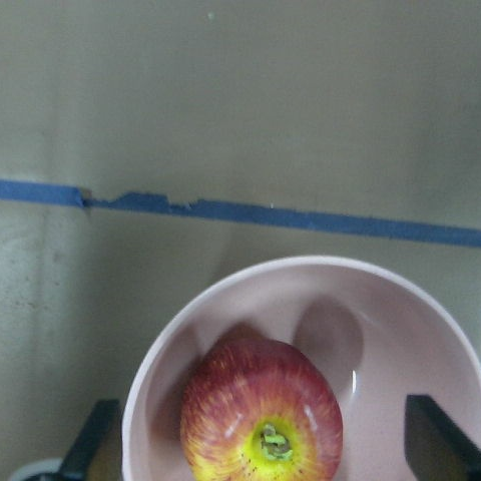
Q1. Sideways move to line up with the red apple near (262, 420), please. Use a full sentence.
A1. Compared with the fingertips, the red apple near (262, 420) sits off to the side by 0.3 centimeters right.

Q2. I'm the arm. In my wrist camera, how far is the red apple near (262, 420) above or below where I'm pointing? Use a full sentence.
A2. In the end effector's frame, the red apple near (262, 420)'s up/down displacement from the approach line is 1.6 centimeters down.

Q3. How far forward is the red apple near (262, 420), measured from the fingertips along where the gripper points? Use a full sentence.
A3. For the fingertips to be even with the red apple near (262, 420), the arm must advance 2.2 centimeters.

